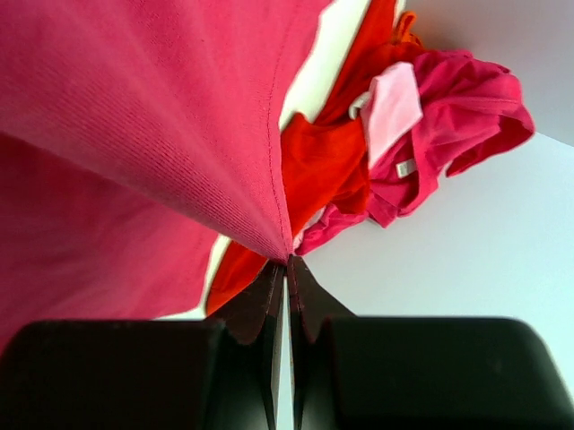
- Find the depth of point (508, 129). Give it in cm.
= 43.6
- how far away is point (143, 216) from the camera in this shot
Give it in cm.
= 15.8
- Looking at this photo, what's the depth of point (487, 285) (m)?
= 0.539
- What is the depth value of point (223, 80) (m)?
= 0.154
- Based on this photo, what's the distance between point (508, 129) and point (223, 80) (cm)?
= 42.0
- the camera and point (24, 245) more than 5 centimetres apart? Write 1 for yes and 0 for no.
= 1
